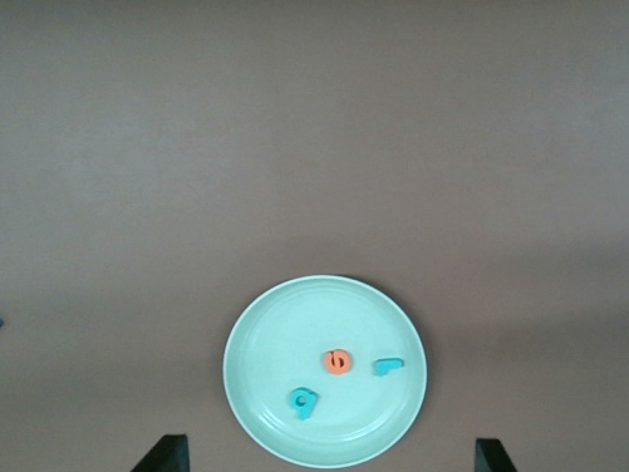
The true width of the blue plate @ (322,419) is 7.8 inches.
The blue plate @ (322,419) has a depth from the camera of 19.8 inches.
